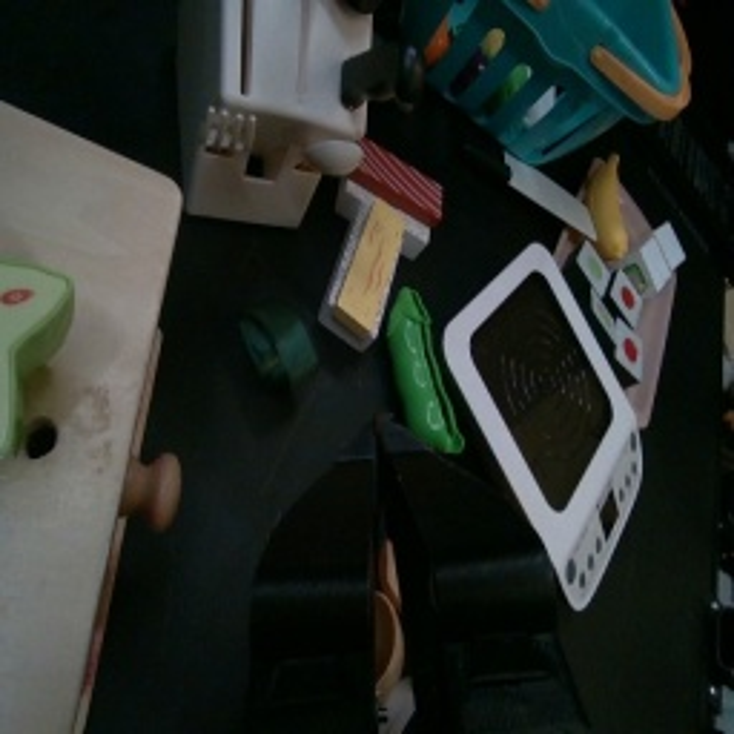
Prompt: For this image, determine the depth of point column 265, row 606. No need to be exact.
Response: 7 centimetres

Prompt: From where this photo was taken, how far away is point column 334, row 589? No need to be exact.
Response: 7 centimetres

Prompt: Say whether point column 483, row 592 is located less than 5 centimetres from the camera that shot this.
Response: no

Prompt: How far do you reckon point column 483, row 592 is from point column 334, row 589? No need to be exact.
Response: 2 centimetres

